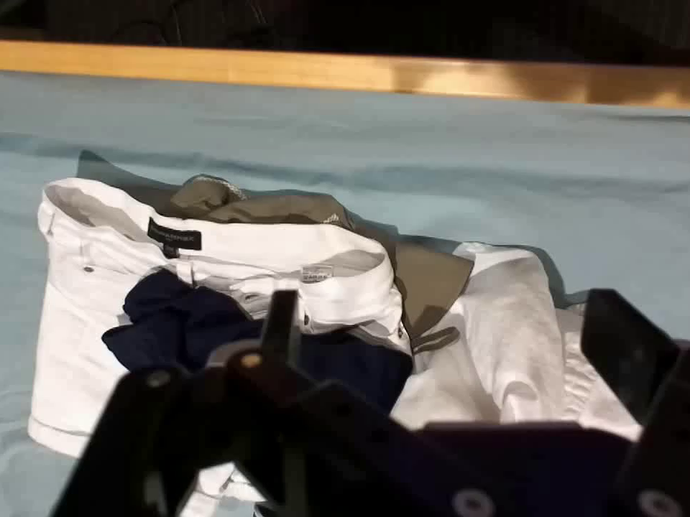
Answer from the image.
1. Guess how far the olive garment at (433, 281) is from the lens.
464 mm
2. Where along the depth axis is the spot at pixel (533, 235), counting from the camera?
446 mm
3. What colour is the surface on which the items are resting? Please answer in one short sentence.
The surface is light blue.
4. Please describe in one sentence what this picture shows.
A dark robotic gripper is positioned over a loose pile of white, olive and navy garments lying on a light blue cloth-like surface.
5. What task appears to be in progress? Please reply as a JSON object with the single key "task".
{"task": "handling or sorting a pile of clothes with a gripper"}
